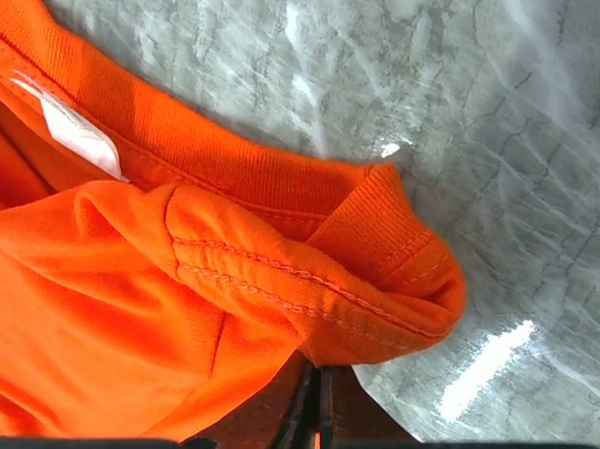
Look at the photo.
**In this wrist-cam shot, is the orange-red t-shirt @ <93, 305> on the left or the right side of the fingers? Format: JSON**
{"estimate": "left"}

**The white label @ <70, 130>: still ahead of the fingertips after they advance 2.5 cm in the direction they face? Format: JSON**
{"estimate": true}

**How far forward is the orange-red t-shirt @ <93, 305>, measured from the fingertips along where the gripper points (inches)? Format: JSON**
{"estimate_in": 0.9}

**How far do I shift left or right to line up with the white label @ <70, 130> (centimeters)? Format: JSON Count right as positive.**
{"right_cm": -7.1}

